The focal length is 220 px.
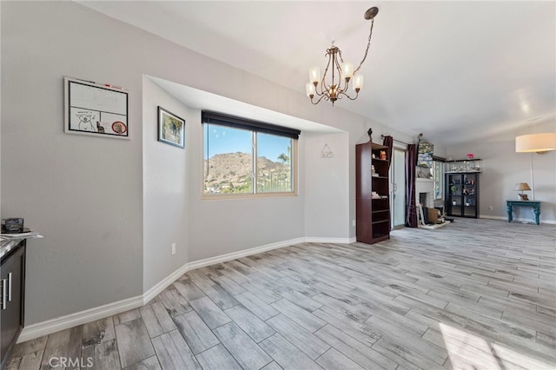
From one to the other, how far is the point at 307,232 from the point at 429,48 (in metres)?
3.46

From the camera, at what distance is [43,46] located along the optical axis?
1.66 metres

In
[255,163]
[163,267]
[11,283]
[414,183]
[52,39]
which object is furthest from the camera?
[414,183]

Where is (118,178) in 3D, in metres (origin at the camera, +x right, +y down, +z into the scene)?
(-1.45, -0.06, 1.97)

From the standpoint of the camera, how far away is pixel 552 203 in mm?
6555

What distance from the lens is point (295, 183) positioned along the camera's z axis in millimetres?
4316

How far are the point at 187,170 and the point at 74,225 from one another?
1.37m

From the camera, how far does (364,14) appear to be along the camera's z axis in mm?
2213

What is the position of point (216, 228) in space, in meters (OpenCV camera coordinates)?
(-0.92, 0.66, 3.24)

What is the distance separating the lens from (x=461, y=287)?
96.6 inches

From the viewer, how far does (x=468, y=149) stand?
8008mm

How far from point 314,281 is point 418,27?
10.5 feet

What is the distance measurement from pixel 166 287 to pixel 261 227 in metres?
1.68

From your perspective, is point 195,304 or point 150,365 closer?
point 150,365

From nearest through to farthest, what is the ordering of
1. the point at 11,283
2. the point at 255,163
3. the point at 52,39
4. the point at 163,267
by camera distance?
the point at 11,283 < the point at 52,39 < the point at 163,267 < the point at 255,163

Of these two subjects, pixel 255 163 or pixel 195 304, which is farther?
pixel 255 163

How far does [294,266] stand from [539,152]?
876cm

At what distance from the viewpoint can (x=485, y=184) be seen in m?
7.70

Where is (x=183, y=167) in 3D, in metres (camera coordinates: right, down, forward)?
(-1.25, -0.24, 2.88)

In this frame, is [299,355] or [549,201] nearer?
[299,355]

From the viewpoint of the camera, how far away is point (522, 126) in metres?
6.74

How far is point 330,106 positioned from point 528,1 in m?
2.44

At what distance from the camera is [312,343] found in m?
1.58
